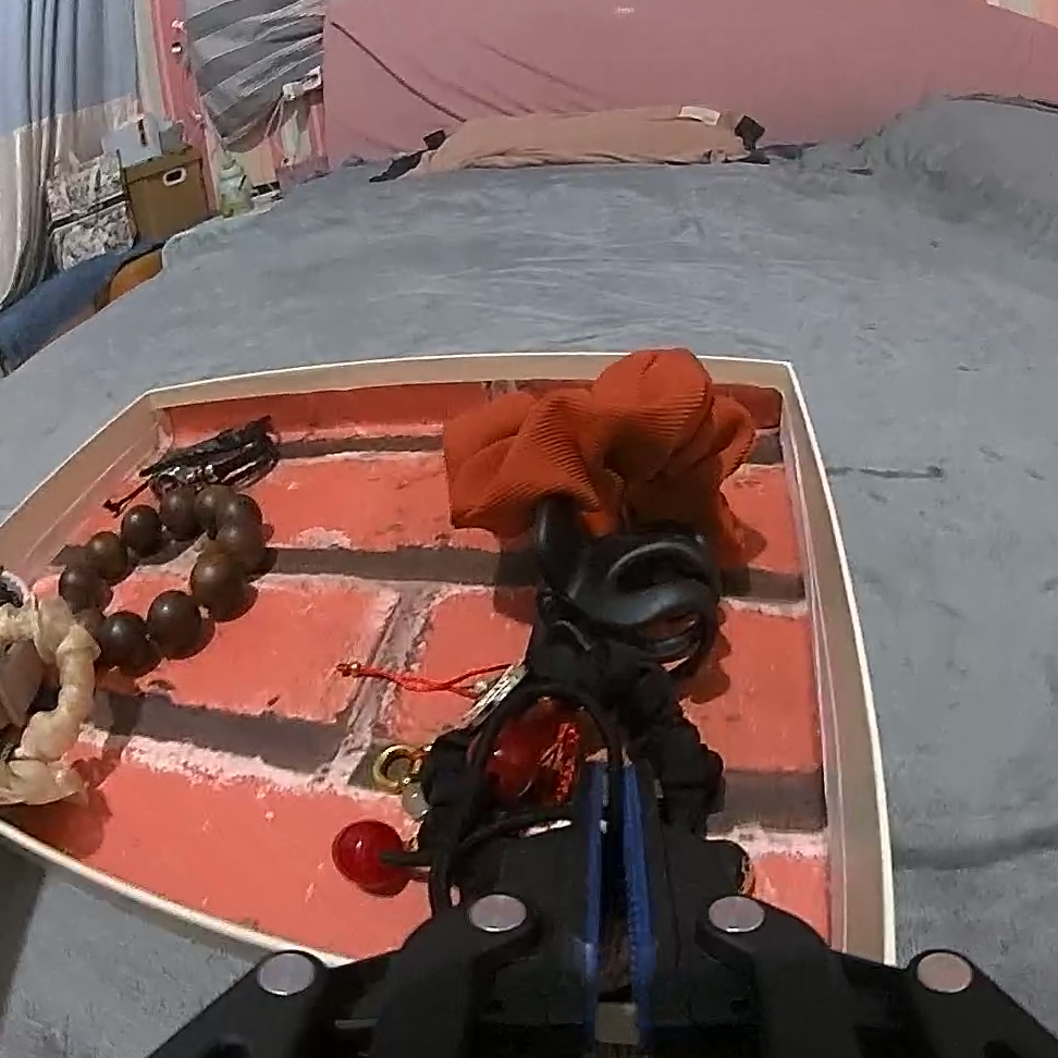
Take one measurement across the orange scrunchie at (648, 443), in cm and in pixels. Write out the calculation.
Real size ≈ 8.3 cm
Edges: (446, 425), (742, 462)
Size in the image = √((742 - 446)² + (462 - 425)²) = 298 px
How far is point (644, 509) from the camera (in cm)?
17.1
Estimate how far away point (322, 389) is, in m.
0.282
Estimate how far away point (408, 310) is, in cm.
42.4
